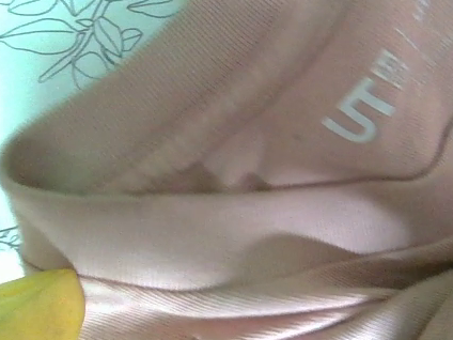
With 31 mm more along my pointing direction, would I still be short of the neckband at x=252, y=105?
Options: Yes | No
No
